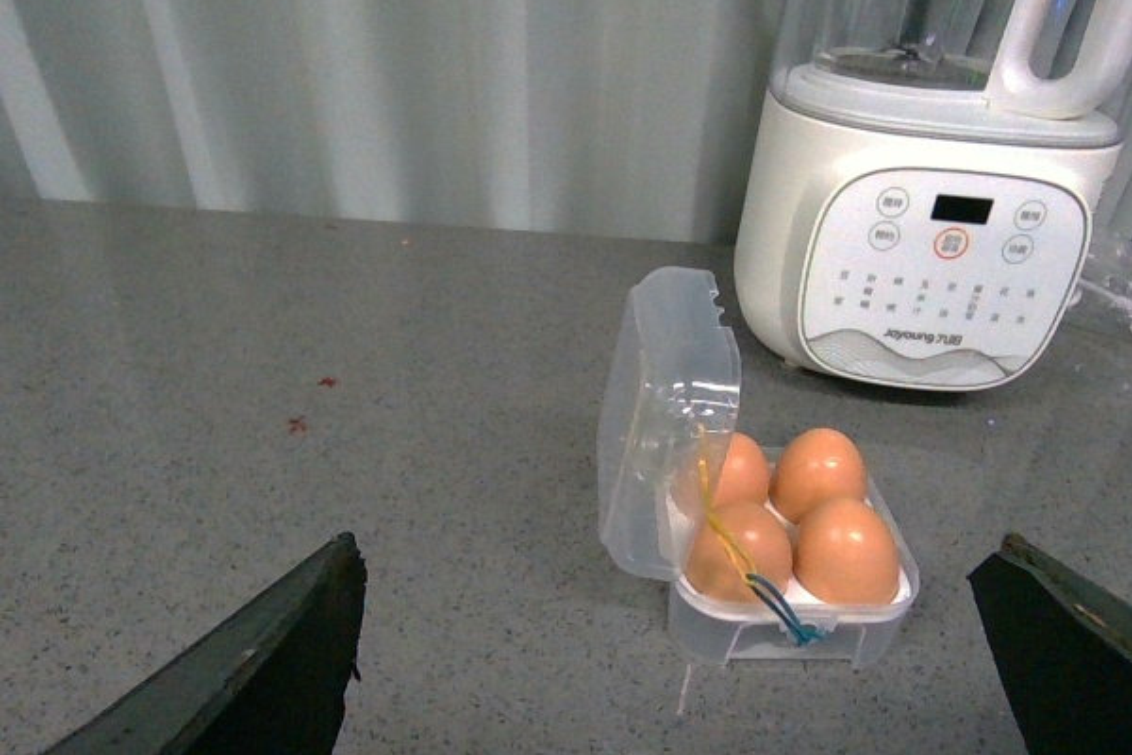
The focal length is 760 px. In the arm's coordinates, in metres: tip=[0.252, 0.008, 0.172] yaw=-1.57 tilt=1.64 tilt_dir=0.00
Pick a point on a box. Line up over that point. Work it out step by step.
Box: pixel (672, 391)
Going straight down, the gripper lands: below the picture
Gap right in the picture: about 0.016 m
Gap up in the picture: about 0.141 m
Picture right, in the arm's axes = (cos(yaw), sin(yaw)) = (cos(-1.57), sin(-1.57)) = (0.001, -1.000)
Picture up, in the arm's axes = (-sin(yaw), cos(yaw)) = (1.000, 0.001)
Move = gap right * picture right + gap up * picture up = 0.016 * (0.001, -1.000) + 0.141 * (1.000, 0.001) = (0.141, -0.016) m
Target = tip + move = (0.252, 0.008) + (0.141, -0.016) = (0.393, -0.008) m
Length of the move = sqrt(0.141^2 + (-0.016)^2) = 0.142 m
Lined up before the move (within 0.02 m)? 0.142 >= 0.02, so no
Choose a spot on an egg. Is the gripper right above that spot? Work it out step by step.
Egg: pixel (844, 561)
Going straight down, the gripper lands: below the picture
Gap right in the picture: about 0.086 m
Gap up in the picture: about 0.146 m
Picture right, in the arm's axes = (cos(yaw), sin(yaw)) = (cos(-1.57), sin(-1.57)) = (0.001, -1.000)
Picture up, in the arm's axes = (-sin(yaw), cos(yaw)) = (1.000, 0.001)
Move = gap right * picture right + gap up * picture up = 0.086 * (0.001, -1.000) + 0.146 * (1.000, 0.001) = (0.146, -0.086) m
Target = tip + move = (0.252, 0.008) + (0.146, -0.086) = (0.398, -0.078) m
Length of the move = sqrt(0.146^2 + (-0.086)^2) = 0.169 m
Lined up (within 0.02 m)? 0.169 >= 0.02, so no
